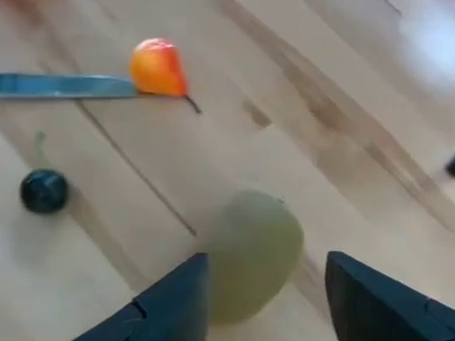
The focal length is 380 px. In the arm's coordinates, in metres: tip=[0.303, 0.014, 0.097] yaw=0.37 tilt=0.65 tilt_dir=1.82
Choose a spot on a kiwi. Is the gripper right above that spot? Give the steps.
Kiwi: pixel (250, 256)
Where the gripper would land: (245, 293)
Error right in the picture ≈ 0.002 m
Error up in the picture ≈ 0.017 m
Picture right, in the arm's axes = (cos(yaw), sin(yaw)) = (cos(0.37), sin(0.37)) = (0.932, 0.362)
Picture up, in the arm's axes = (-sin(yaw), cos(yaw)) = (-0.362, 0.932)
Move = error right · picture right + error up · picture up = 0.002 · (0.932, 0.362) + 0.017 · (-0.362, 0.932) = (-0.004, 0.017) m
New position = tip + move = (0.303, 0.014) + (-0.004, 0.017) = (0.299, 0.031) m
Length of the move = √((-0.004)² + 0.017²) = 0.017 m
Lined up (within 0.02 m)? 0.017 < 0.02, so yes
